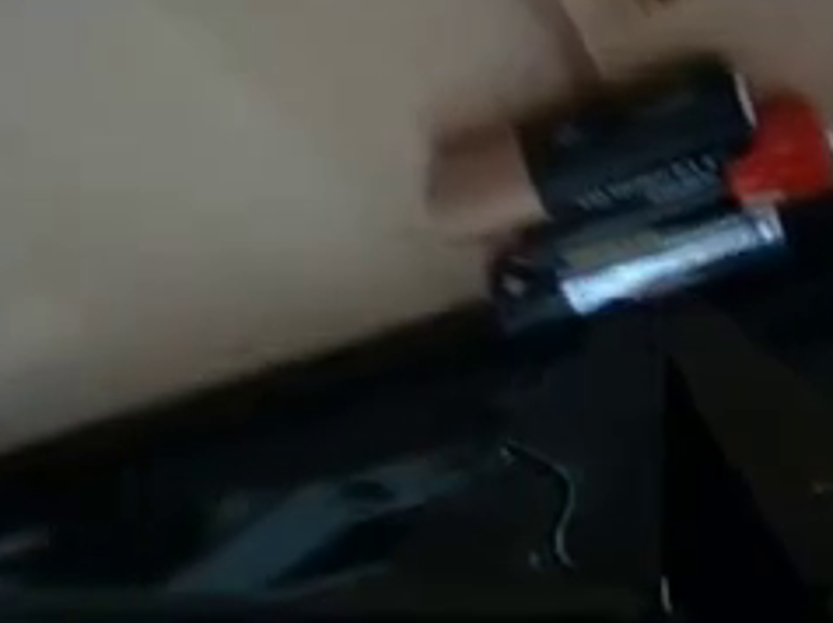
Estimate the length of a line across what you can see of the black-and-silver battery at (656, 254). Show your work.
Physical span: about 4.4 cm
Endpoints: (490, 292), (783, 226)
Apparent span = sqrt((783 - 490)^2 + (292 - 226)^2) = 300 px
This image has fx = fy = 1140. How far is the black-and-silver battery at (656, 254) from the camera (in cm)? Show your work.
Depth = focal length * physical span / apparent span = 1140 * 4.4 / 300 = 16.7 cm
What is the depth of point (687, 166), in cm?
15.6
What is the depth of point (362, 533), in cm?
19.6
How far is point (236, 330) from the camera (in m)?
0.20
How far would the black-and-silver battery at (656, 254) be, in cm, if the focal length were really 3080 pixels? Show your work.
Depth = focal length * physical span / apparent span = 3080 * 4.4 / 300 = 45.2 cm
